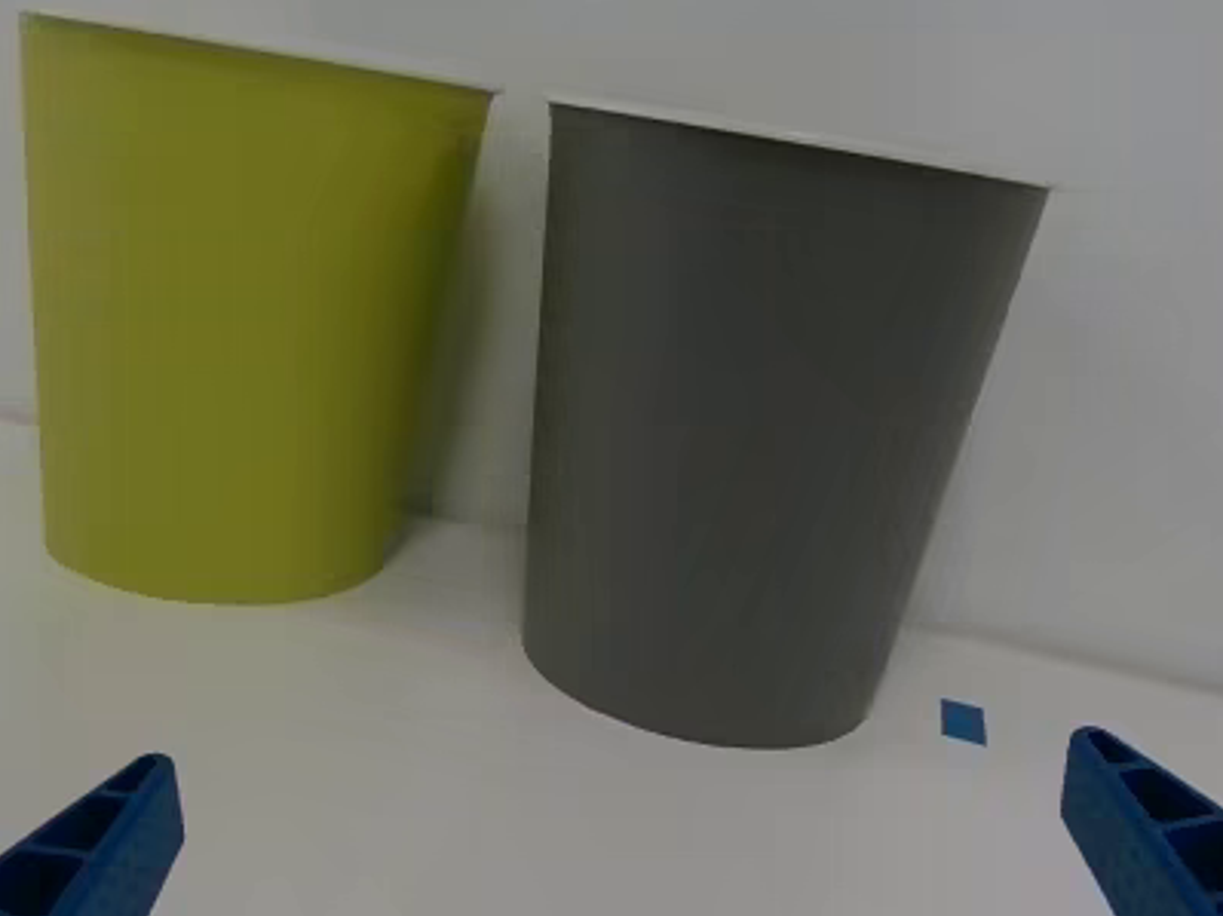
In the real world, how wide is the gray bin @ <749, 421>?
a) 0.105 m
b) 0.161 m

b

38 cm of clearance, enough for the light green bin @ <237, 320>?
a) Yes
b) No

a

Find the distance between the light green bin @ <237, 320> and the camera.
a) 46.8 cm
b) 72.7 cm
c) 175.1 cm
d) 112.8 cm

a

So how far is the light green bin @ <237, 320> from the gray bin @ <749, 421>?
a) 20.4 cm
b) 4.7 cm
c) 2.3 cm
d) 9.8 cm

a

